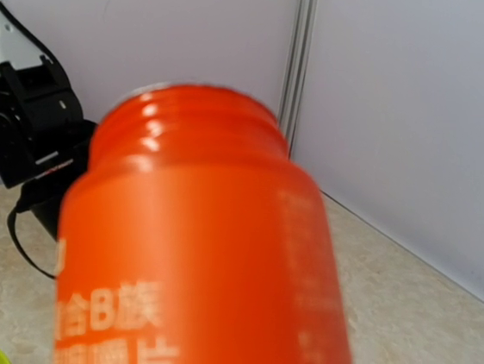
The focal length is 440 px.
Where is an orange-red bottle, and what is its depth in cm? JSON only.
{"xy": [197, 260], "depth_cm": 5.5}
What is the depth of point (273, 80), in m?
0.94
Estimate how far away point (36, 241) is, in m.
0.56
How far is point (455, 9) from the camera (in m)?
0.59
